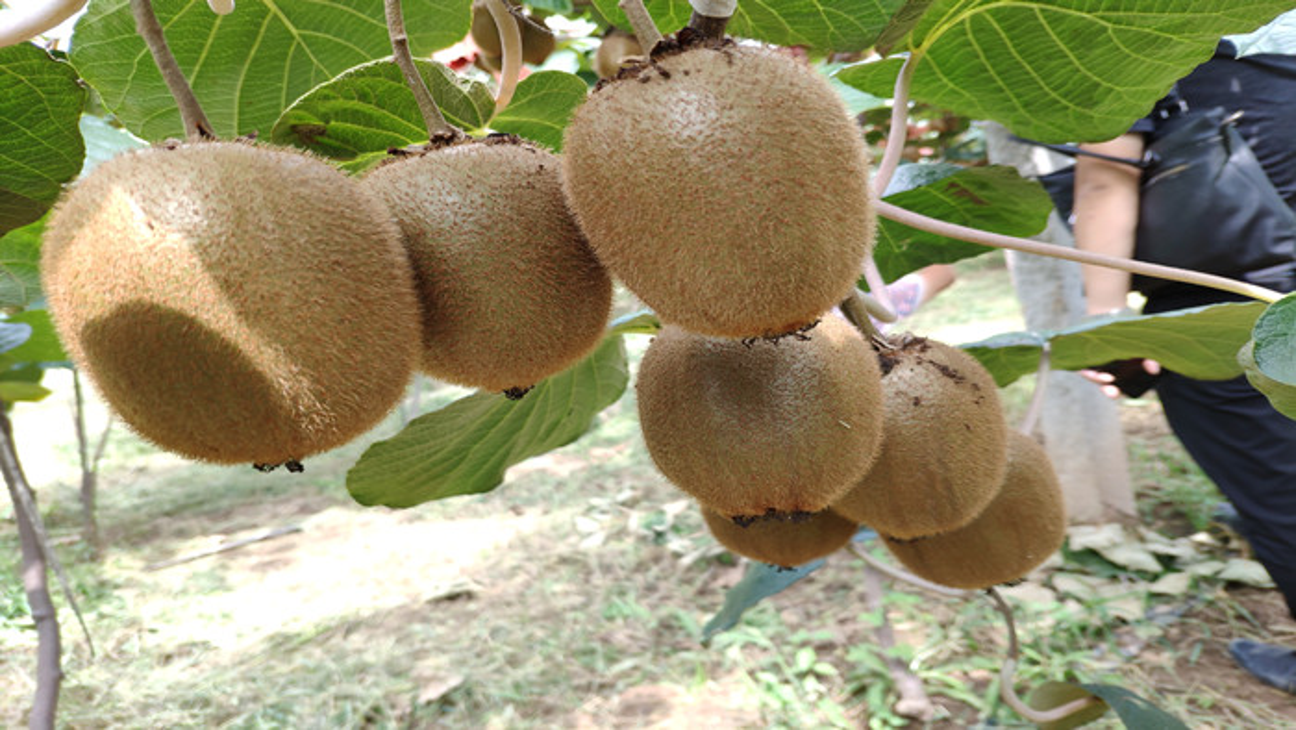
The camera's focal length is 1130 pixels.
<question>Estimate the camera's range to the thin twig near column 1071, row 252.</question>
<answer>The depth is 25.0 centimetres.</answer>
<question>will need to grip the kiwifruit near column 234, row 299, how wide is it</question>
<answer>Best guess: 5.7 centimetres.</answer>
<question>Depth reading at the kiwifruit near column 234, row 299?</question>
<answer>Its depth is about 16.2 centimetres.</answer>
